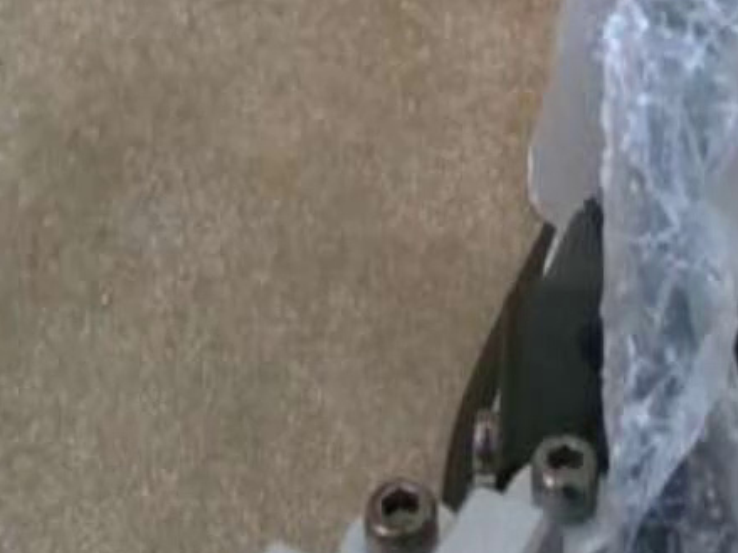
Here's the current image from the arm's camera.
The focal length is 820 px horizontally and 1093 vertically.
sensor-to-surface at (389, 106) distance (cm)	46.9
sensor-to-surface at (446, 158) distance (cm)	46.4
sensor-to-surface at (446, 182) distance (cm)	45.9
sensor-to-surface at (315, 447) distance (cm)	40.6
sensor-to-surface at (405, 101) distance (cm)	47.1
